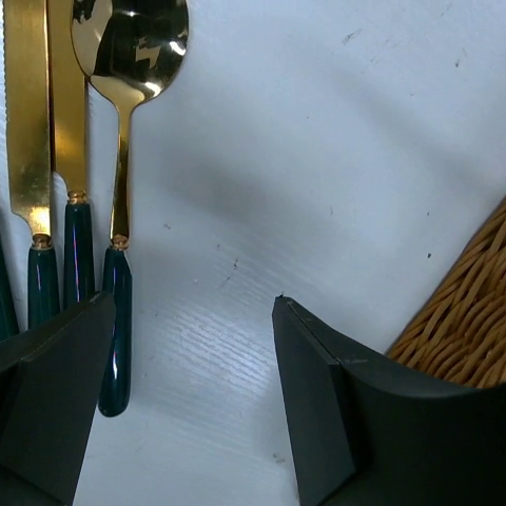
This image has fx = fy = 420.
**Question:** After rotating the frame by 180°, which direction from the knife located at (27, 47), right or left, would you look to find the dark green handle located at (114, 397)?
**Answer:** left

**Question:** If every pixel's y were replaced by height minus y, which side would the dark green handle located at (114, 397) land on, left or right?
**Answer:** left

**Question:** Splitting the photo down the middle, which half would be safe to throw away if the spoon located at (130, 42) is needed, right or left?
**Answer:** right

